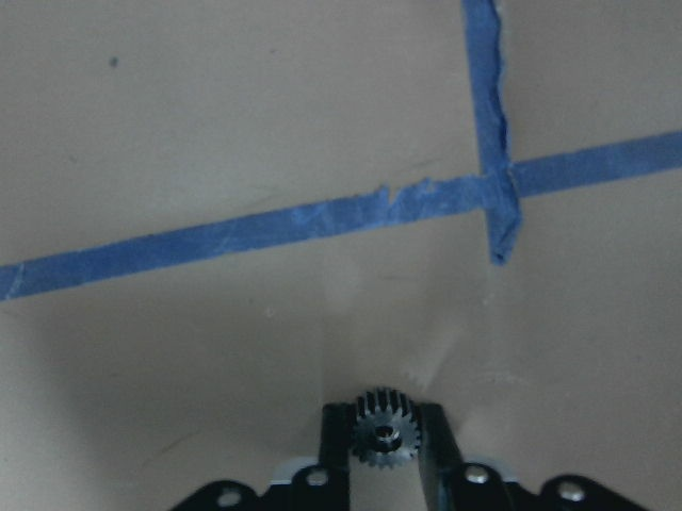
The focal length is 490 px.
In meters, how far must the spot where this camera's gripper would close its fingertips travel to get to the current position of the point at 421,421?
0.019

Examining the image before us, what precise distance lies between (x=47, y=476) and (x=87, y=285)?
0.229 feet

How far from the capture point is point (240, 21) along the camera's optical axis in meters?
0.124

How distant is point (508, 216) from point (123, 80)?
0.109 meters

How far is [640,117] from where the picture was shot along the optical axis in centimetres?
13.0

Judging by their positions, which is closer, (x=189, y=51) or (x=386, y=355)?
(x=189, y=51)

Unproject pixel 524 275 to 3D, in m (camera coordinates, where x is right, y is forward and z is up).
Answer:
(0.052, 0.142, -0.005)

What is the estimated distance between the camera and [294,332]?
0.481 ft

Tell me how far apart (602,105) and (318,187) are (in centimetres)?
7.8

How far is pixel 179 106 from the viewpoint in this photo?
0.130m

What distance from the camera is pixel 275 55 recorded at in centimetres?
12.6

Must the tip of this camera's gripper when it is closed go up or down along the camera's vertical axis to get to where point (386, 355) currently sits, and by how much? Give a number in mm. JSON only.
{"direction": "up", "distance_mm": 28}

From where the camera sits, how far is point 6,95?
0.129 metres

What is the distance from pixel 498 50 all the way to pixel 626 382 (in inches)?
4.17

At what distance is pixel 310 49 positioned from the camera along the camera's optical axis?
0.126 meters

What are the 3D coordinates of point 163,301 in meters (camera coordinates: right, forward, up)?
(-0.053, 0.144, -0.013)

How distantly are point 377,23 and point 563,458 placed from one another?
142 mm

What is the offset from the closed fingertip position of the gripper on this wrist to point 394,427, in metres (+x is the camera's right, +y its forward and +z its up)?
(0.002, -0.016, 0.008)

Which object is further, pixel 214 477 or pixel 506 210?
pixel 214 477

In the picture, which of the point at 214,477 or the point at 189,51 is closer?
the point at 189,51

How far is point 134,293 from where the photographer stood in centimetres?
14.3

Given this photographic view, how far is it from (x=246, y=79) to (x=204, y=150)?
22 millimetres

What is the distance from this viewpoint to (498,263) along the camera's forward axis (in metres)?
0.141

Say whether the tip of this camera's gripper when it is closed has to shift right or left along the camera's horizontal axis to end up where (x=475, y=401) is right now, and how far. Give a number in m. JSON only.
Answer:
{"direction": "right", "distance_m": 0.028}

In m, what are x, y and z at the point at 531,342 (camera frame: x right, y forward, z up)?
(0.056, 0.148, -0.025)
